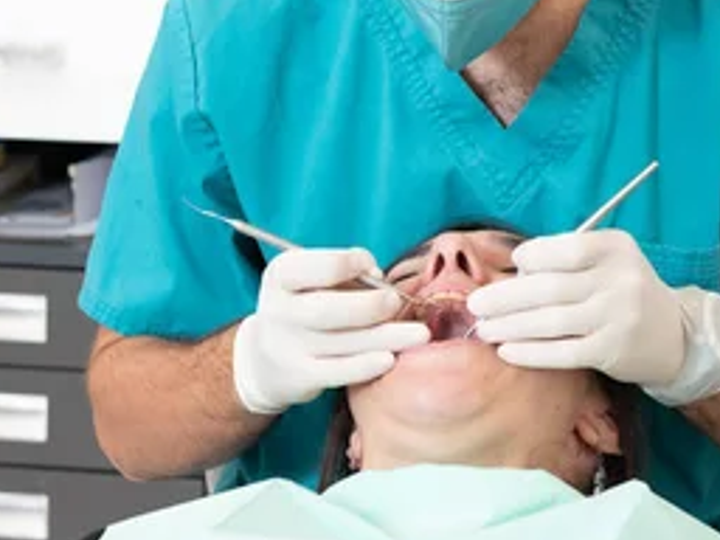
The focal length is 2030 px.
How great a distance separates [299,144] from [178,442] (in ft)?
0.77

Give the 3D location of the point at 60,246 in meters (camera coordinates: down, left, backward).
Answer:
(-0.03, 0.32, -2.23)

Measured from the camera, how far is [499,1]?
133 centimetres

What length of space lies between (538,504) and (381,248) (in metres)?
0.25

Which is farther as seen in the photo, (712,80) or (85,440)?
(85,440)

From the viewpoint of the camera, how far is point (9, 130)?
88.1 inches

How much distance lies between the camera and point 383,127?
4.86 ft

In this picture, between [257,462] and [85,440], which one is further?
[85,440]

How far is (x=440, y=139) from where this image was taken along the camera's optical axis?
1473mm

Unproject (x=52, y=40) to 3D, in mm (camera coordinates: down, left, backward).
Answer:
(-300, 402, -2669)

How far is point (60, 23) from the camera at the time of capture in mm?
2661

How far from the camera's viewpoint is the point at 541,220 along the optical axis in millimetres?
1474

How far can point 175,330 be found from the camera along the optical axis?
1531 mm

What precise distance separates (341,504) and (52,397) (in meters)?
0.92

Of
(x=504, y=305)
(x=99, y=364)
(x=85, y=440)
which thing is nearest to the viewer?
(x=504, y=305)

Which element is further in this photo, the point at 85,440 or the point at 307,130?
the point at 85,440

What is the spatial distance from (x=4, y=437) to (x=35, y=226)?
9.3 inches

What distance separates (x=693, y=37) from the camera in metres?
1.46

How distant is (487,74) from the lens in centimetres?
148

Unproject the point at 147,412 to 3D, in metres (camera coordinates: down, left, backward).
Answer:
(0.10, 0.16, -1.51)

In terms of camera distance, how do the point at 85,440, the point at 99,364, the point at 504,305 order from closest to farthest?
the point at 504,305 → the point at 99,364 → the point at 85,440

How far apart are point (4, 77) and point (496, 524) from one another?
148 centimetres

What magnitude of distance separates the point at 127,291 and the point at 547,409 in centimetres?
33
